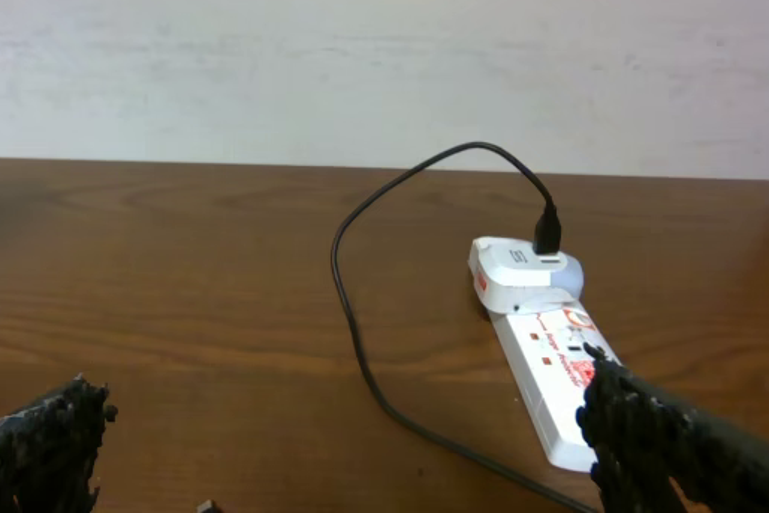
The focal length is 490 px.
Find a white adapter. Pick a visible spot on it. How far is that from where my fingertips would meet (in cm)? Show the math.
Where the fingertips would meet: at (328, 419), depth ≈ 9.5 cm
White adapter: at (528, 286), depth ≈ 33.0 cm
Forward = object depth - fingertip depth = 33.0 - 9.5 = 23.5 cm
Right of the fingertips ≈ 13.6 cm
Down from the fingertips ≈ -0.4 cm
Straight-line distance = √(forward² + right² + down²) = √(23.5² + 13.6² + (-0.4)²) = 27.2 cm
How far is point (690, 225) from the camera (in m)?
0.490
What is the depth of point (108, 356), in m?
0.330
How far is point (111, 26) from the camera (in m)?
0.524
